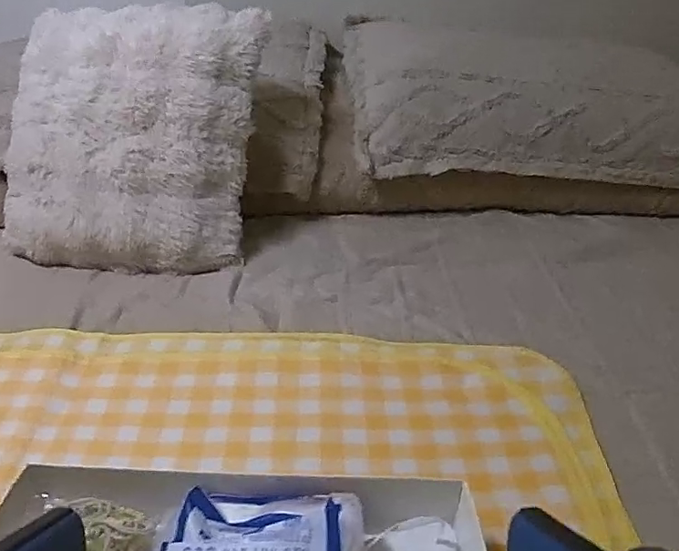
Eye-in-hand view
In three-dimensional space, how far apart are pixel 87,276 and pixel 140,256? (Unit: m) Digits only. 0.078
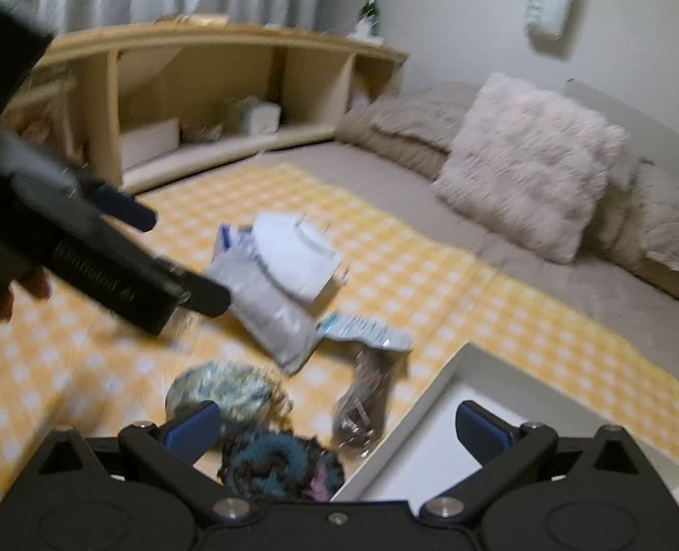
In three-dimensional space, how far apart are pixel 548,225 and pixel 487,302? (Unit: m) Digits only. 0.277
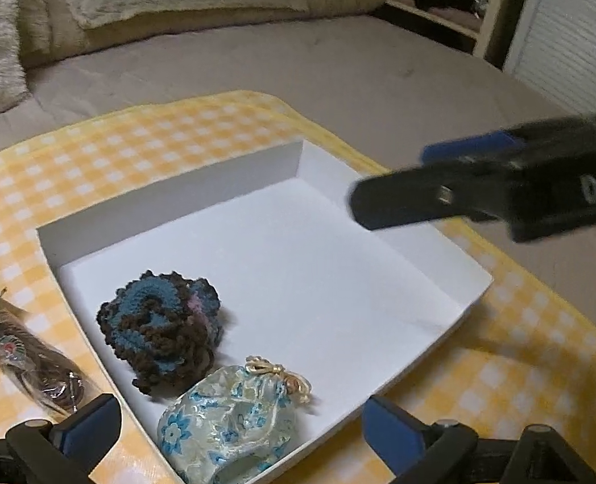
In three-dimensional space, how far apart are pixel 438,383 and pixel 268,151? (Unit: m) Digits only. 0.297
